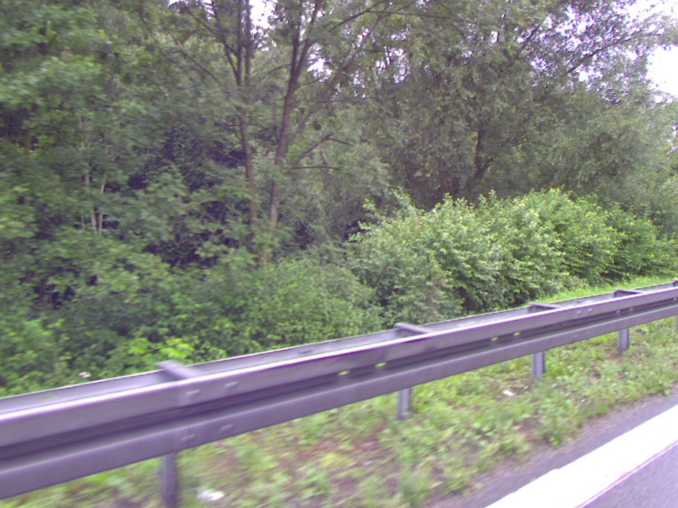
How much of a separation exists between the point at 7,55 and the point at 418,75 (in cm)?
1555

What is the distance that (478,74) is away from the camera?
23.0m

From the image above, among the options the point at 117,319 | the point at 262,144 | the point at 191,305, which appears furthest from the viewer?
the point at 262,144

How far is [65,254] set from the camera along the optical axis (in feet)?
25.6

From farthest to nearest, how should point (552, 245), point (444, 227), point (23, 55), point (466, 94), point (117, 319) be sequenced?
point (466, 94)
point (552, 245)
point (444, 227)
point (117, 319)
point (23, 55)

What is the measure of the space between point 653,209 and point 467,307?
1123 centimetres

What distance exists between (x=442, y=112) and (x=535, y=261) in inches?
325

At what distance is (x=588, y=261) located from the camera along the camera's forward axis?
19.2m

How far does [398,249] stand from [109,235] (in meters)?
8.07

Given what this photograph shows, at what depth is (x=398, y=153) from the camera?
944 inches

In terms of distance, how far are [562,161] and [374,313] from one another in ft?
36.4

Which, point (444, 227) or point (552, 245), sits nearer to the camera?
point (444, 227)

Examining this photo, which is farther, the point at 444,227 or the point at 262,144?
the point at 444,227

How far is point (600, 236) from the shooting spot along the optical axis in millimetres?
18989

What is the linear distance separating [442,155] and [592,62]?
6.25 m

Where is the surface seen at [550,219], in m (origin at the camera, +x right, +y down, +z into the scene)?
(5.41, -0.91, 18.47)

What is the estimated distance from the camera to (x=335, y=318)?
37.8 ft

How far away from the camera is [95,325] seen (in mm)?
9263

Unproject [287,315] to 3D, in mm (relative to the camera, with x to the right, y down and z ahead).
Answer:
(-849, 971, 10875)

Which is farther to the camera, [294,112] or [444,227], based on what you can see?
[444,227]

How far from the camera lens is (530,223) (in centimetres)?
1660

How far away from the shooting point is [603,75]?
856 inches

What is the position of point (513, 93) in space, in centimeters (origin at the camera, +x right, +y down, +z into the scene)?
(602, -549, 2439)
